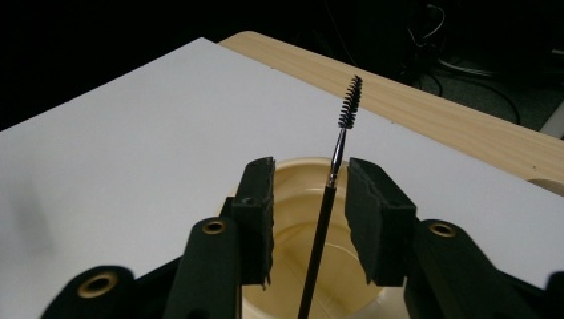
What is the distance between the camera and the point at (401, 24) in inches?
About 45.0 in.
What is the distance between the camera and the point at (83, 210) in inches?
About 11.4 in.
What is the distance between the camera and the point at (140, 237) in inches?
About 10.1 in.
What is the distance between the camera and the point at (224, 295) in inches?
About 1.9 in.
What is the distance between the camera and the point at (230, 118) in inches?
About 13.8 in.
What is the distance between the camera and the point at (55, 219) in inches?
About 11.3 in.
